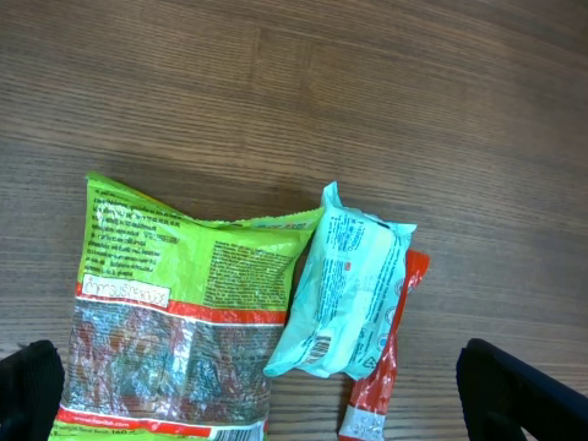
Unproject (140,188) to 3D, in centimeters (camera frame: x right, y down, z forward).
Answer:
(-9.6, -2.0, 24.2)

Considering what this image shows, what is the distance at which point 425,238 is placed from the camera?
314mm

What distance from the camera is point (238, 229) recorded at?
238 mm

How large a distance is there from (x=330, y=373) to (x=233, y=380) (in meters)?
0.065

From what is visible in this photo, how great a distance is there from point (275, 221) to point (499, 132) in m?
0.212

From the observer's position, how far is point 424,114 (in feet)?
1.017

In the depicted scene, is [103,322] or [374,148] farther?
[374,148]

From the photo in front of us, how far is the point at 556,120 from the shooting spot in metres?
0.355

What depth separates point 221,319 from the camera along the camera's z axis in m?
0.232

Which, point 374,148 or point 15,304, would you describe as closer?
point 15,304

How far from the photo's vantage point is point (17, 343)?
0.725 feet

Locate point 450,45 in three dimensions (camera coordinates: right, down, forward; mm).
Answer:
(120, -135, 315)

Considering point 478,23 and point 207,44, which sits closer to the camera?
point 207,44

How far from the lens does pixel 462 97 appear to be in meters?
0.321

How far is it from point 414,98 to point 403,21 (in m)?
0.057

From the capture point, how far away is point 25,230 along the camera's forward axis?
0.220 m

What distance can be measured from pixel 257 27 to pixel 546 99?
254 mm
